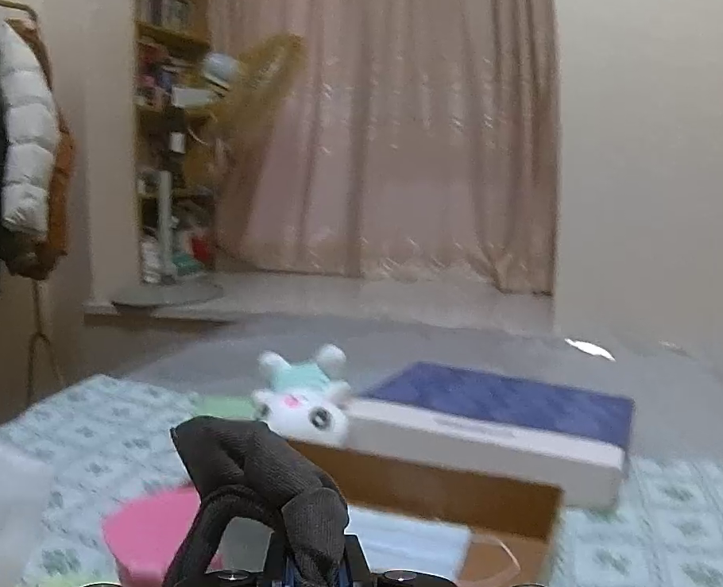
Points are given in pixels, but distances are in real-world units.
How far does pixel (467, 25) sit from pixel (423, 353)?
About 149 cm.
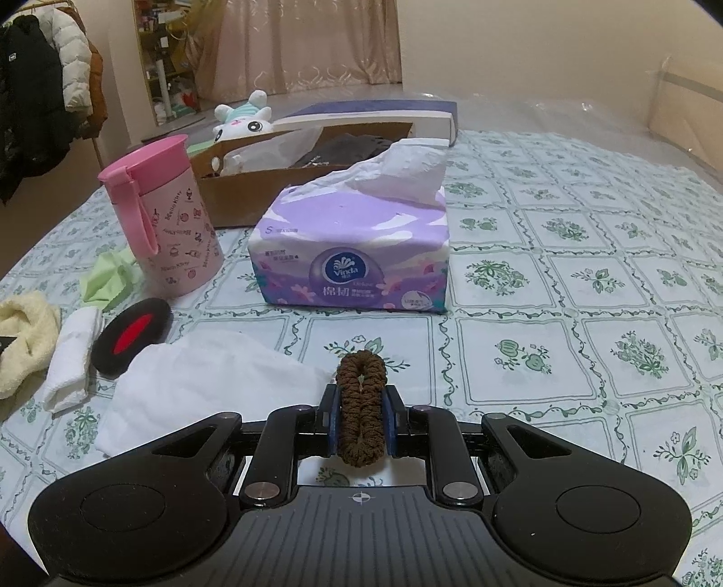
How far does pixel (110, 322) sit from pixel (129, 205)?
About 11 cm.
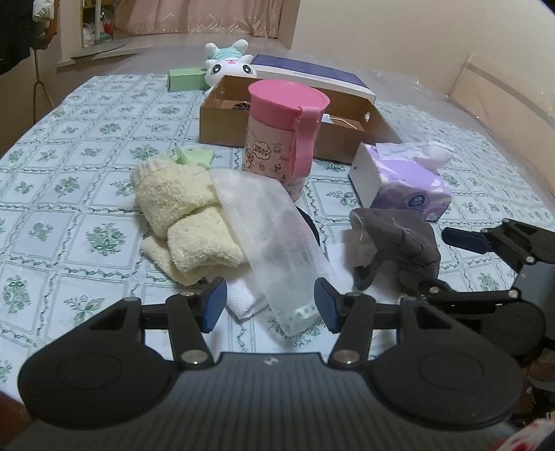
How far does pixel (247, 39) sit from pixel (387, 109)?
About 132 cm.
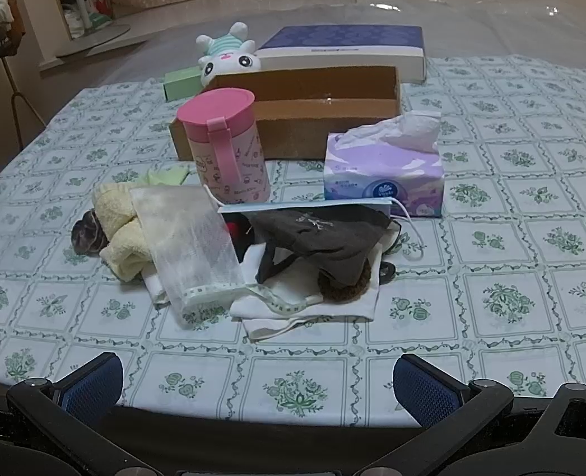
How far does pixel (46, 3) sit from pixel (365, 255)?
About 211 cm.
